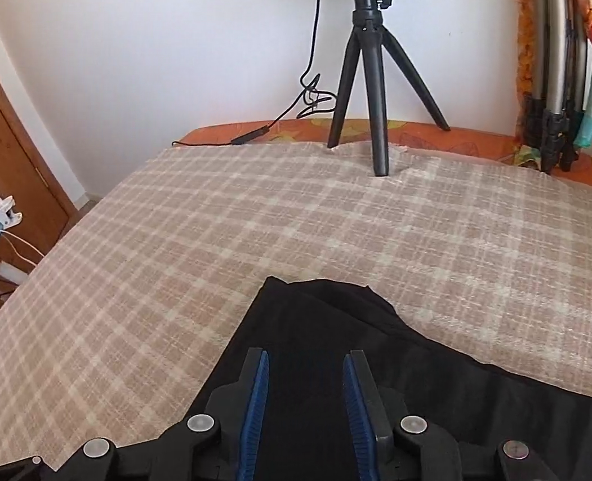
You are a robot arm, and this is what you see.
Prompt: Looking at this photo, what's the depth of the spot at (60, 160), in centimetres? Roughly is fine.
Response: Roughly 144 cm.

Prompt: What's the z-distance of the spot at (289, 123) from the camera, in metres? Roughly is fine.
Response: Depth: 0.54 m.

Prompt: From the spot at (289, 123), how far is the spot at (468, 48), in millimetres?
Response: Close to 305 mm.

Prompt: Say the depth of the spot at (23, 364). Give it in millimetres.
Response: I'd estimate 302 mm.

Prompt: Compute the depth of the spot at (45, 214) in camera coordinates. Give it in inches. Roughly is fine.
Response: Close to 55 in.

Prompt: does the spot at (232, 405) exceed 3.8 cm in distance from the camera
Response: yes

